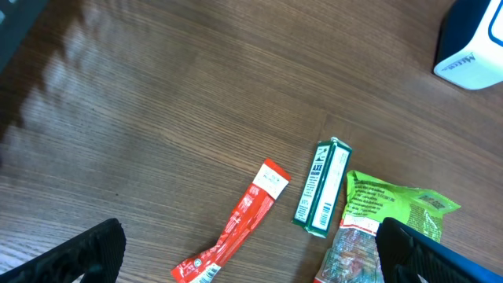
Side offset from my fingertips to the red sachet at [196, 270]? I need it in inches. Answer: Left 2 inches.
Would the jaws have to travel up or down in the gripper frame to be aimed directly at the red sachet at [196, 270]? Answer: Down.
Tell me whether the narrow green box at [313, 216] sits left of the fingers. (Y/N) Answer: N.
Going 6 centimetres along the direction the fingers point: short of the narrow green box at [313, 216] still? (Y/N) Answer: Y.
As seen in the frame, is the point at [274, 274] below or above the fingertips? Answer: Below.
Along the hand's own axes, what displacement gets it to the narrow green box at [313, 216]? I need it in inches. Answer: Right 2 inches, then down 4 inches, then forward 5 inches.
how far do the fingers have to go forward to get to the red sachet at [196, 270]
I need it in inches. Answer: 4 inches.
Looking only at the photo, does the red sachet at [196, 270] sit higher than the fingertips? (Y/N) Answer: N.
